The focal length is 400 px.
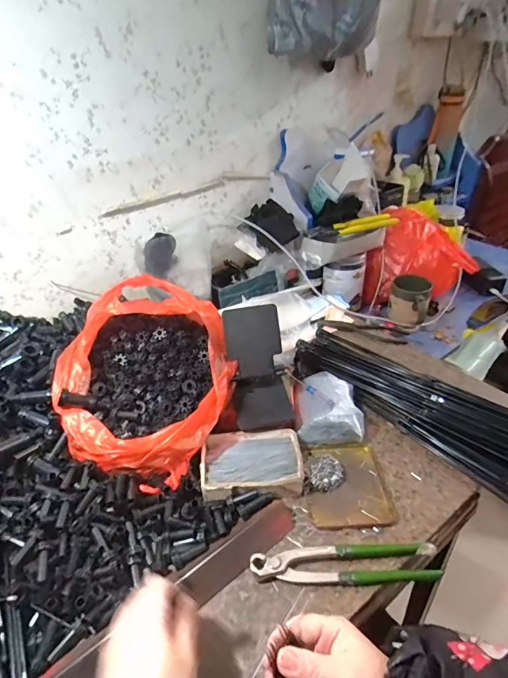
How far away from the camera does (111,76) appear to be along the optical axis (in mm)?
646

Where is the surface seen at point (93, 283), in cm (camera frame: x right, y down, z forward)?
(-31.1, -10.8, 78.4)

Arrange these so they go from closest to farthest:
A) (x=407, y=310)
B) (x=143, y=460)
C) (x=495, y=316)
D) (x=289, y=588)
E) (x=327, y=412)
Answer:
(x=289, y=588) < (x=143, y=460) < (x=327, y=412) < (x=407, y=310) < (x=495, y=316)

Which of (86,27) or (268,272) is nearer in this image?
(86,27)

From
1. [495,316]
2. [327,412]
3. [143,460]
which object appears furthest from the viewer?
[495,316]

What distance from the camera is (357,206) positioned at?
35.43 inches

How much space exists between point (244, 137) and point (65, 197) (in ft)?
1.234

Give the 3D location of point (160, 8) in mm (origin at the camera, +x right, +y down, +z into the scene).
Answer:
(-149, -527, 644)

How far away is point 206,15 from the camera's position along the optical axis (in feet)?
2.263

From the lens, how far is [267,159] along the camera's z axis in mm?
881

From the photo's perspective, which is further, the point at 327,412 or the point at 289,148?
the point at 289,148

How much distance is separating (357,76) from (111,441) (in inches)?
37.12

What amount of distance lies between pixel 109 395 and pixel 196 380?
0.122 meters

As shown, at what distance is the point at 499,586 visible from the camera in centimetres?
113.5

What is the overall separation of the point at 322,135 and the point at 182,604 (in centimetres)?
93.0

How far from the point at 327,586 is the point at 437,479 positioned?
0.204m

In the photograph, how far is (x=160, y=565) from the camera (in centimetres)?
44.2

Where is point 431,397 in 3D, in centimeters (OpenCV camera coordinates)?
(26.2, 8.6, 59.6)

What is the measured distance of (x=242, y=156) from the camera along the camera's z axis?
0.851 metres

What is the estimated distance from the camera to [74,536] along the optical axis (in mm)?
428

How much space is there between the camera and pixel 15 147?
61.3 centimetres

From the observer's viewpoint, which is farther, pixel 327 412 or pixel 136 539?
pixel 327 412

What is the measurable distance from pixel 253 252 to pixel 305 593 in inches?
26.08
